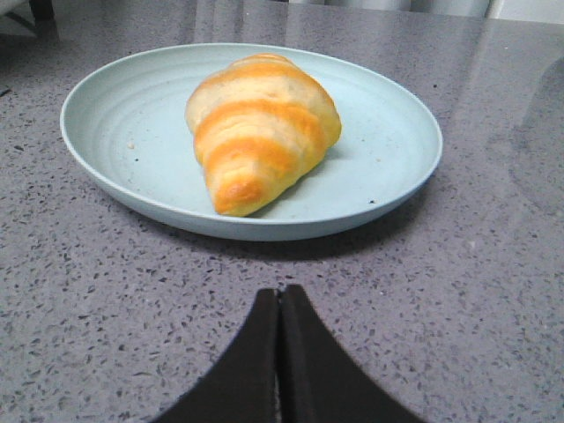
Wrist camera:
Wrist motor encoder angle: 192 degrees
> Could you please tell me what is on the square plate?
The plate is actually round.
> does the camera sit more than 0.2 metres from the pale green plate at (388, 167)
yep
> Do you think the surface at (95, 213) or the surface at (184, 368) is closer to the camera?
surface at (184, 368)
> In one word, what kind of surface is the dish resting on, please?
Countertop
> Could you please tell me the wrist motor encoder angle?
192 degrees
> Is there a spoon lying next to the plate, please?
No, there isn't.
